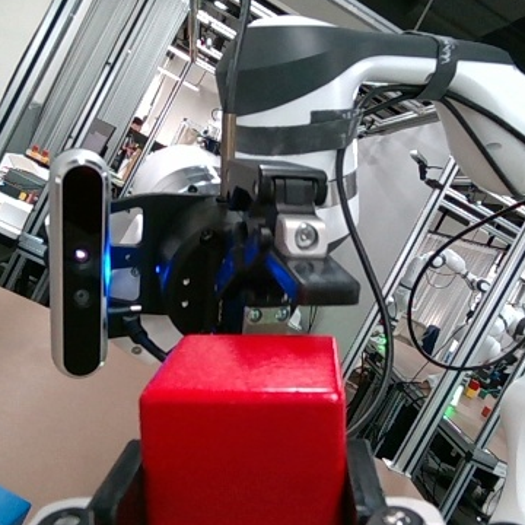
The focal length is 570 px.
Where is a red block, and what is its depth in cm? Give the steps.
Pixel: (242, 413)
Edges: (143, 455), (344, 455)
Size in pixels = 344 - 143 = 201 px
Real size: about 5.0 cm
Depth = focal length * real size / size in pixels = 570 * 5.0 / 201 = 14.2 cm
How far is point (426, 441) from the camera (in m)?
1.58
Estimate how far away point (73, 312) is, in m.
0.26
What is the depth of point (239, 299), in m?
0.28
